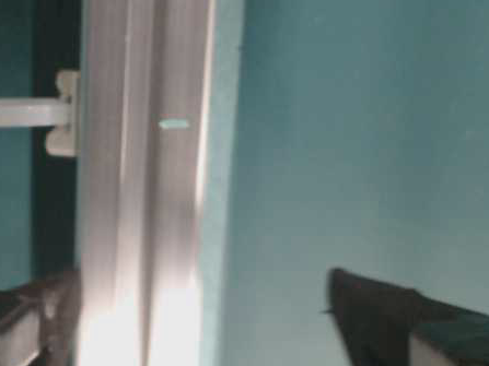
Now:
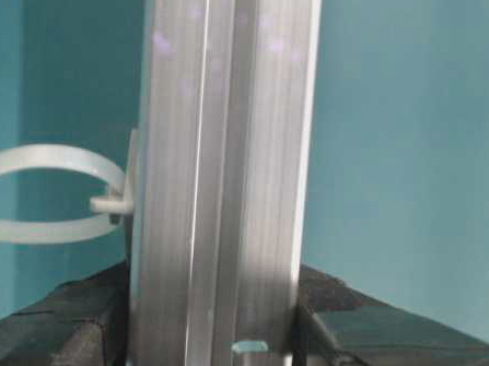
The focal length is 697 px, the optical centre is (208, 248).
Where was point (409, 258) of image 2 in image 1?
[359, 191]
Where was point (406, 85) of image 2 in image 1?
out of view
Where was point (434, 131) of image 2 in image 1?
[384, 44]
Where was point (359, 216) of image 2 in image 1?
[301, 144]
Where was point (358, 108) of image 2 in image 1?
[297, 18]
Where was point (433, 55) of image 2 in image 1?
out of view
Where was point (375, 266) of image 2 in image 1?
[321, 200]
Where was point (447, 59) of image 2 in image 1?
out of view
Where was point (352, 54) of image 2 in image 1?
out of view
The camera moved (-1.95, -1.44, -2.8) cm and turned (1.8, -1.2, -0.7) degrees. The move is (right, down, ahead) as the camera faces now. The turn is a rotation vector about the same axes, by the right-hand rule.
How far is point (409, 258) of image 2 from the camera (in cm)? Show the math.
In image 1: (359, 191)
Lens distortion: small
Corrected for the turn = (359, 191) rotated by (-1.8, 1.2, 0.7) degrees = (375, 215)
Shift in y = 215 − 258 = -43 px
Pixels from centre = 215 − 248 = -33 px
Depth = (focal length × move down − pixels from centre × move ahead) ÷ shift = (697 × (-1.44) − (-33) × (-2.8)) ÷ (-43) = (-1003.68 − 92.4) ÷ (-43) = -1096.08 ÷ (-43) = 25.5 cm
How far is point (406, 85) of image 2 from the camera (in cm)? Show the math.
In image 1: out of view, so can't triangulate
Depth ≈ 23.9 cm
